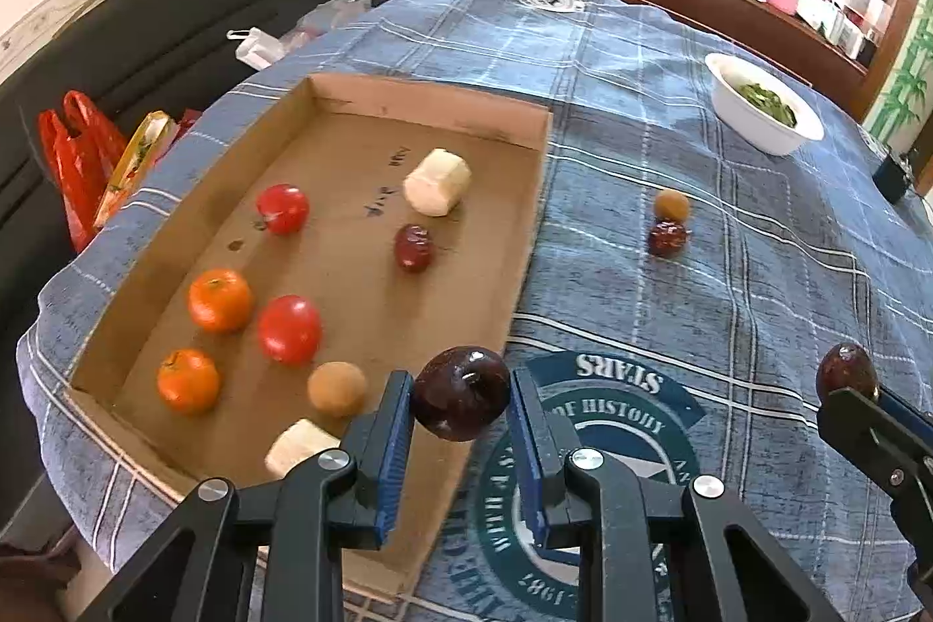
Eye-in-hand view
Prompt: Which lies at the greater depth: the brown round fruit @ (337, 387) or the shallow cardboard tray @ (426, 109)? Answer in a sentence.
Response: The shallow cardboard tray is deeper.

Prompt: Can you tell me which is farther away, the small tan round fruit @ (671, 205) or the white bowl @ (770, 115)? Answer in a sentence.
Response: I think the white bowl.

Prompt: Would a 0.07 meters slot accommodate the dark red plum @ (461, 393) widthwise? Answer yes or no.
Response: yes

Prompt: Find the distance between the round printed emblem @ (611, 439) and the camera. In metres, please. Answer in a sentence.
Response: It's roughly 0.181 meters from the lens.

